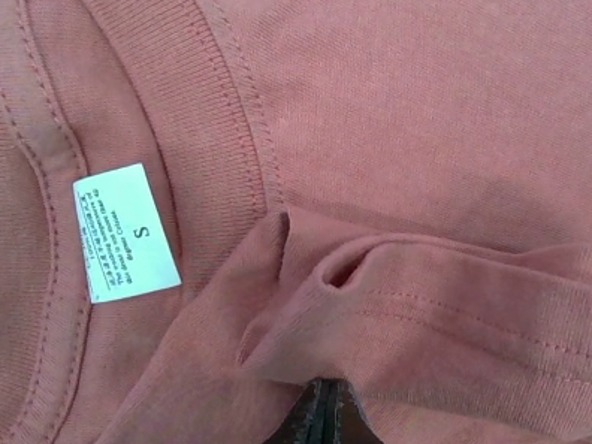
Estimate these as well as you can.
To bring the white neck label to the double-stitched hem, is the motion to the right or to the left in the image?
right
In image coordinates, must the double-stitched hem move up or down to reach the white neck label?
up
